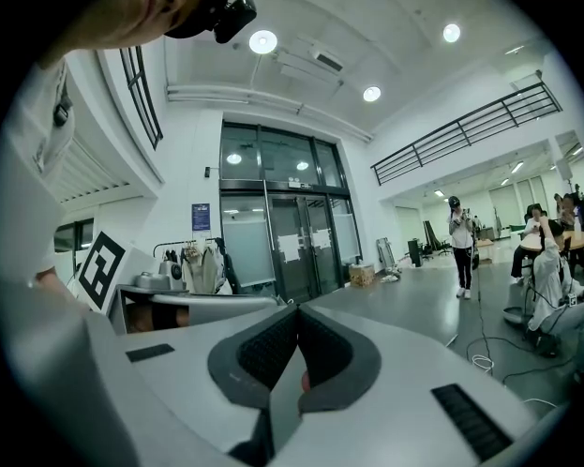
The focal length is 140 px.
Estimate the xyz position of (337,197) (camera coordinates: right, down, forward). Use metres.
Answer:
(1.358, -1.076, 4.022)

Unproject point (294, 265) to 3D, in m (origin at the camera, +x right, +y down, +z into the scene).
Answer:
(0.061, 0.720, 3.103)

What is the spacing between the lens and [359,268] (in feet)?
10.837

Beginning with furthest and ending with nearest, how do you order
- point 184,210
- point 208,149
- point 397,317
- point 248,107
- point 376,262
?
point 376,262
point 248,107
point 208,149
point 184,210
point 397,317

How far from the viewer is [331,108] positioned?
3.456m

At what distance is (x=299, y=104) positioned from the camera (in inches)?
123.43

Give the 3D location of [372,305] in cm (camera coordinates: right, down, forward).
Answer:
(146.2, 131.1, 220.5)

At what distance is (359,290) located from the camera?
10.192ft

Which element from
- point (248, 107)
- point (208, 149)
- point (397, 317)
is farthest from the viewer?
point (248, 107)

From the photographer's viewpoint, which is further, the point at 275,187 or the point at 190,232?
the point at 275,187

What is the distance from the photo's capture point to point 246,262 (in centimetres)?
271.9

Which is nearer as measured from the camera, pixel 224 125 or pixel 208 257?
pixel 208 257

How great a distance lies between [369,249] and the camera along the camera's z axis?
3.795m

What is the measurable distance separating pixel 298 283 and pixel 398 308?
2.039m

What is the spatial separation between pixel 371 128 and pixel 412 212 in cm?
476.0

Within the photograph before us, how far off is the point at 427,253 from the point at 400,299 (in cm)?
579.2

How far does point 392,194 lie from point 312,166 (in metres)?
2.781

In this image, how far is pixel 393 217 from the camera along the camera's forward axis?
4.710m

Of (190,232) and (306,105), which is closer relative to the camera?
(190,232)

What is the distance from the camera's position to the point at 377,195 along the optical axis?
444.8cm

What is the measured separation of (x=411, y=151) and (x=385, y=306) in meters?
4.544

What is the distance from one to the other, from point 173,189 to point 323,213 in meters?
3.345

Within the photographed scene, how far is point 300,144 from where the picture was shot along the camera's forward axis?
154.13 inches
